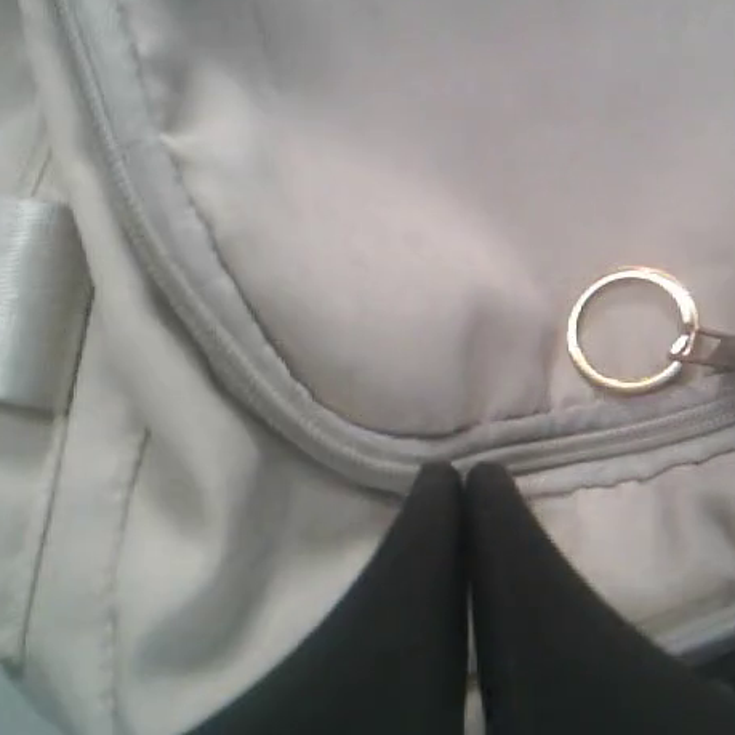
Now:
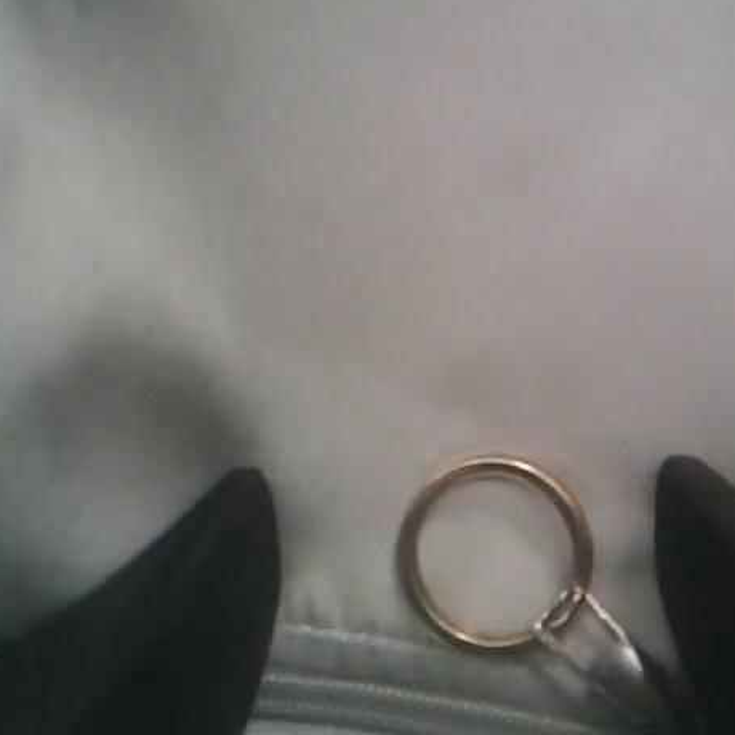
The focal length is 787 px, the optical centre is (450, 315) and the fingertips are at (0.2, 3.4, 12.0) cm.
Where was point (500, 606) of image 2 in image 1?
[644, 359]
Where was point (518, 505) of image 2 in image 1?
[635, 300]
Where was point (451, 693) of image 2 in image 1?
[634, 420]
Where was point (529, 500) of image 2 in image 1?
[641, 294]
